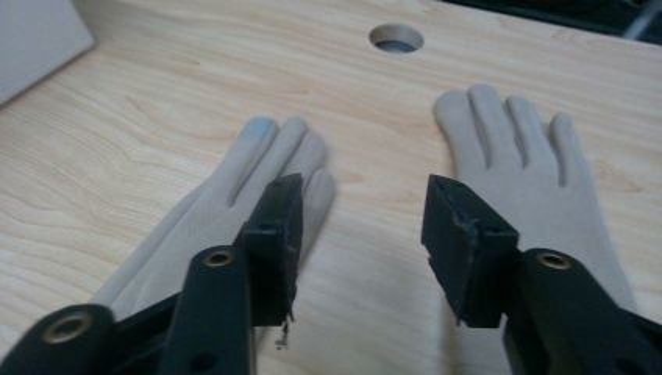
Let me know the depth of pixel [25, 22].
24.3 centimetres.

Quick sanity check: pixel [39, 246] more than 39 centimetres out from the camera? Answer yes or no.
no

How distant is pixel [25, 22] from pixel [402, 77]?
28.0 centimetres

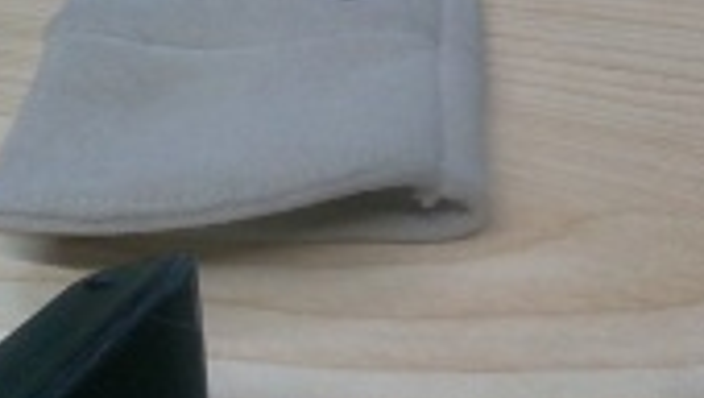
Let me know the depth of pixel [275, 151].
15.9 centimetres.

Quick sanity check: pixel [97, 196] more than 7 centimetres out from the camera? Answer yes or no.
yes

How distant is pixel [275, 151] from pixel [453, 279]?
3.8 centimetres

